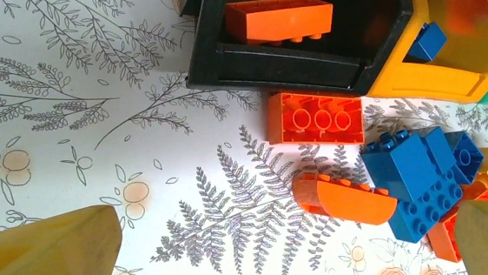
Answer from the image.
**Question:** Tap the red-orange curved lego at [319, 194] on its left side, camera view. Does the red-orange curved lego at [319, 194] end up farther or closer, relative to the blue brick at [413, 217]?
(1) closer
(2) farther
**Answer:** (1)

**Question:** Which side of the red-orange curved lego at [319, 194] is the blue brick at [413, 217] not on, left or right?
(1) left
(2) right
**Answer:** (1)

